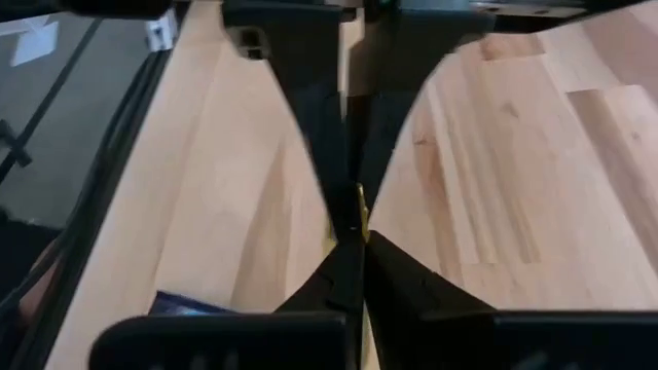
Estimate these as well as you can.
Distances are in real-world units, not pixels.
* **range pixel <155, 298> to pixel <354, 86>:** 16 cm
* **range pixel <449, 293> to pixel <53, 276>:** 25 cm
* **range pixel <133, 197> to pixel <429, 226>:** 20 cm
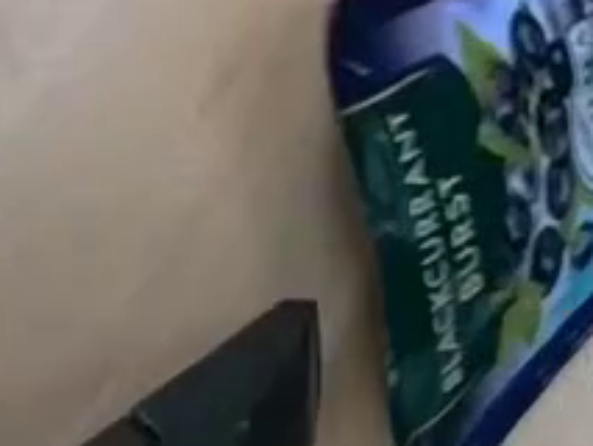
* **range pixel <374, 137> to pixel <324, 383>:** 3 cm
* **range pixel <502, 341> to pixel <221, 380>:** 5 cm
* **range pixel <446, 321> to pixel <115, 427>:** 5 cm
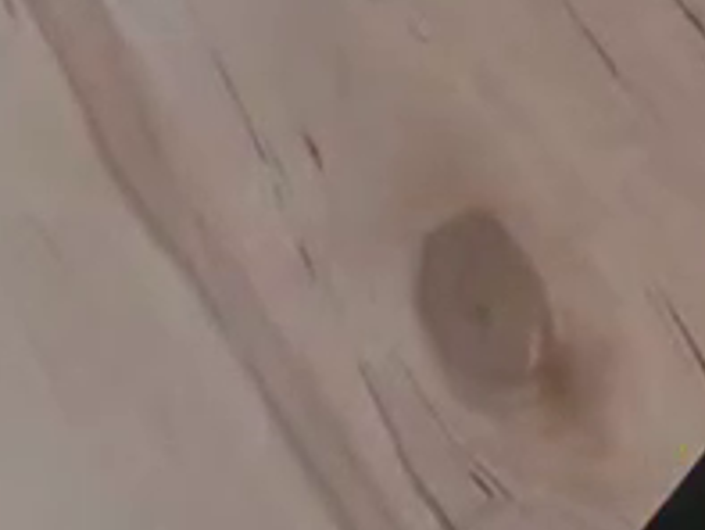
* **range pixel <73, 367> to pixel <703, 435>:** 8 cm
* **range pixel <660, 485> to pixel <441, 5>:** 8 cm
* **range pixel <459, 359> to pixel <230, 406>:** 3 cm
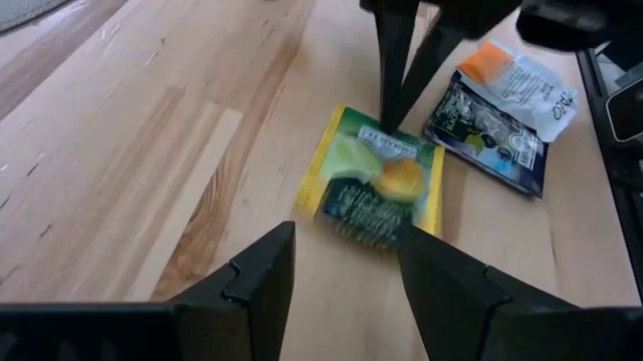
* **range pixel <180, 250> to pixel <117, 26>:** 13 cm
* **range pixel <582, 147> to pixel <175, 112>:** 25 cm
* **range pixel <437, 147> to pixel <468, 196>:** 3 cm
